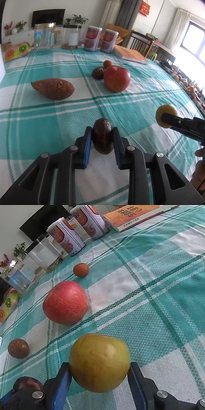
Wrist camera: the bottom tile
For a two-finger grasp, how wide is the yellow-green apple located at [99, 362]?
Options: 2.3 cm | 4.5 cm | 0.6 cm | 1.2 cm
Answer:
4.5 cm
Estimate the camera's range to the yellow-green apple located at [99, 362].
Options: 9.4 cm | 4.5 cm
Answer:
9.4 cm
